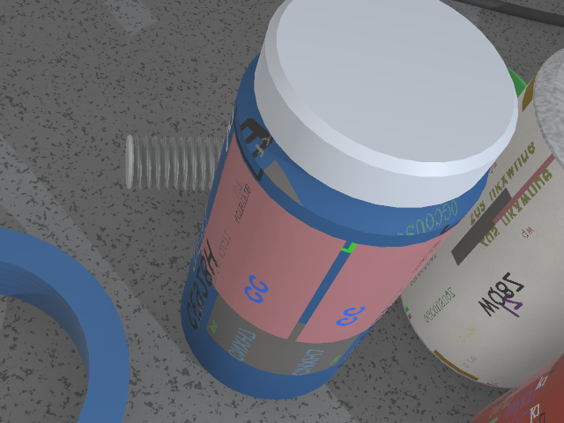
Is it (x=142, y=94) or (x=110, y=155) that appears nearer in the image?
(x=110, y=155)

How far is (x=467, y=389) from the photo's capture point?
26.2cm

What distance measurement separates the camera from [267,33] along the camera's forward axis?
0.490 feet

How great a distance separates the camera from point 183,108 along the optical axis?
304 millimetres

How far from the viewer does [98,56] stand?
0.308 metres

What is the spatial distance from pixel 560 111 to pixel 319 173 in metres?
0.083

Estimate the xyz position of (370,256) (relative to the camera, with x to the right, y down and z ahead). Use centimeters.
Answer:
(2.0, 1.0, 15.8)

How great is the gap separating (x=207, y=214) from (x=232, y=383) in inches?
2.58

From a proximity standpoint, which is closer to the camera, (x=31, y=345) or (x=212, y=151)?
(x=31, y=345)

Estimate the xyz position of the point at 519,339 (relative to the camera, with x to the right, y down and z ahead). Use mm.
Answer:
(77, 42, 231)

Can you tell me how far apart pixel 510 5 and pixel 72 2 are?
234mm

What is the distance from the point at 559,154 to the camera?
18.5cm

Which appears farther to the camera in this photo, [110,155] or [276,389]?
[110,155]

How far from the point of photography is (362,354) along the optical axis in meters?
0.259

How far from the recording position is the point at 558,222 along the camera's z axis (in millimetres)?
192

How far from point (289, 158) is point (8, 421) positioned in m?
0.133

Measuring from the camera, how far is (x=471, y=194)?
0.161 metres
